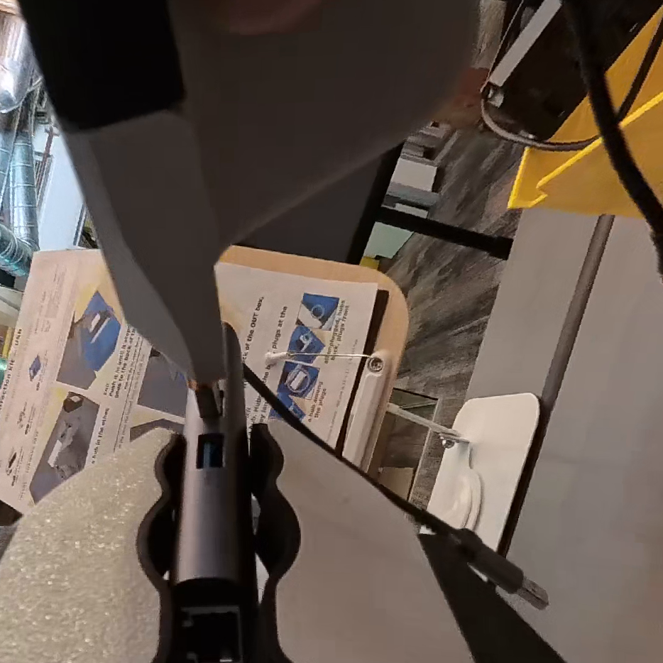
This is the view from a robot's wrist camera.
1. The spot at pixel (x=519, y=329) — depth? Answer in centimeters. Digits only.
59.2
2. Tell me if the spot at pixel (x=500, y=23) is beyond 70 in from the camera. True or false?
true
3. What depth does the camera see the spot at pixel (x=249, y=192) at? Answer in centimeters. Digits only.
9.0
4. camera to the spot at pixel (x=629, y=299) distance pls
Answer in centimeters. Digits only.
44.1
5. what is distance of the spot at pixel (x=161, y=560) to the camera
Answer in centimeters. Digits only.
9.0
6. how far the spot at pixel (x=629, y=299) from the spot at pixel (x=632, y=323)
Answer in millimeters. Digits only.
21
